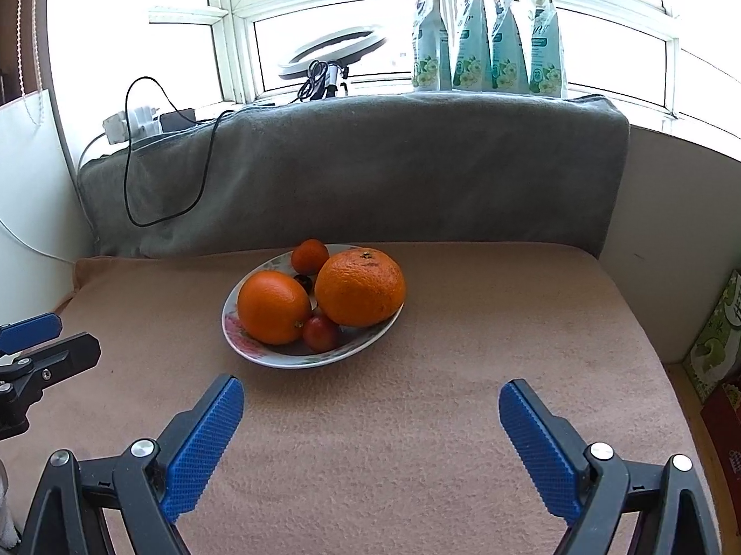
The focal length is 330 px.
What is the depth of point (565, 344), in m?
0.262
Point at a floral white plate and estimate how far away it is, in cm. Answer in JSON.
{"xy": [296, 355], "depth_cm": 27.7}
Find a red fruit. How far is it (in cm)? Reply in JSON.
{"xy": [319, 330], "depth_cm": 27.0}
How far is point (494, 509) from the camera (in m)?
0.162
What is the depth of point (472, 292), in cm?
33.2
